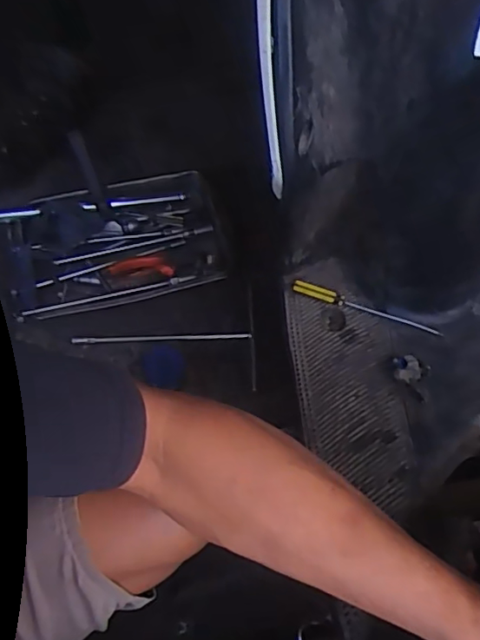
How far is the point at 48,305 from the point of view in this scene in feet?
2.888

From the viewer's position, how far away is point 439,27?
1.435 feet

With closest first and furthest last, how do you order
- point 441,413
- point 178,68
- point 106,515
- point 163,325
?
point 106,515 < point 441,413 < point 163,325 < point 178,68

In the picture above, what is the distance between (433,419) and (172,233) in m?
0.578

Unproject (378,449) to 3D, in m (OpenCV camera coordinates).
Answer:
(0.146, 0.137, 0.573)

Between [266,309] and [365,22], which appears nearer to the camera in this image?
[365,22]

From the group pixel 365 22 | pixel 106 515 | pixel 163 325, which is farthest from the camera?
pixel 163 325

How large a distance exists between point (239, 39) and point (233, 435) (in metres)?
1.126

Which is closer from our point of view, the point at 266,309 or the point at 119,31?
the point at 266,309

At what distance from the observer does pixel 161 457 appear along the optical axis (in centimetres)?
35.4

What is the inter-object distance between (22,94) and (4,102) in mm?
37

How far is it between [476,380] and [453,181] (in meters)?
0.229

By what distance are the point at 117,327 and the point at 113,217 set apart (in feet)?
0.678

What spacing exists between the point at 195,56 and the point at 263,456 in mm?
1150

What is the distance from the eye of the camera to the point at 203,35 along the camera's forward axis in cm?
123.8

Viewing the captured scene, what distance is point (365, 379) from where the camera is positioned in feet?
2.062

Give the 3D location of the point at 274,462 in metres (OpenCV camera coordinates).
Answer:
(0.022, 0.089, 0.338)

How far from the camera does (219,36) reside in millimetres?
1229

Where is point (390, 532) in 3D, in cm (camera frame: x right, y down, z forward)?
(9.0, 12.7, 32.2)

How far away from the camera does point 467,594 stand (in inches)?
11.77

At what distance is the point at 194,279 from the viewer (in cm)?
91.2

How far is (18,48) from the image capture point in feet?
3.640

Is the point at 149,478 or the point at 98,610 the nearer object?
the point at 149,478
